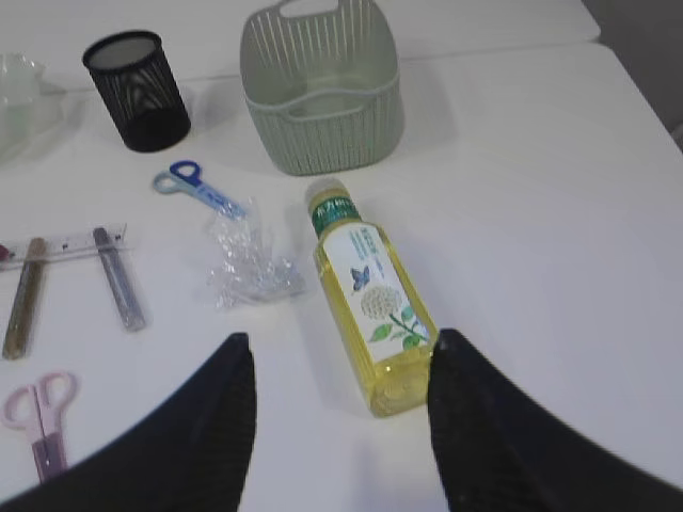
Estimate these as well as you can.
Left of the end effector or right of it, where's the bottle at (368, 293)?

I'm going with right.

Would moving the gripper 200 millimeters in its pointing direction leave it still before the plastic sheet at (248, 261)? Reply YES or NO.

YES

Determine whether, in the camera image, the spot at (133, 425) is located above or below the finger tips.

In the camera image, the spot at (133, 425) is below the finger tips.

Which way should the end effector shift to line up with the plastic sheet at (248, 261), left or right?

From what I can see, left.

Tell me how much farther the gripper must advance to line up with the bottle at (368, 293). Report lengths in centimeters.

21.0 centimeters forward.

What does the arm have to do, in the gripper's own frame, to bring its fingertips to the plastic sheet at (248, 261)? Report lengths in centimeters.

It's 7.6 centimeters left, 14.4 centimeters down and 32.4 centimeters forward in the gripper's frame.

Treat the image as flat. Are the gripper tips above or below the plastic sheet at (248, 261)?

In the image, the gripper tips are below the plastic sheet at (248, 261).

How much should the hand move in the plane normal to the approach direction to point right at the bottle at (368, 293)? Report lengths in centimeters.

The alignment correction needed for the bottle at (368, 293) in the end effector's frame is 2.4 centimeters right and 11.1 centimeters down.

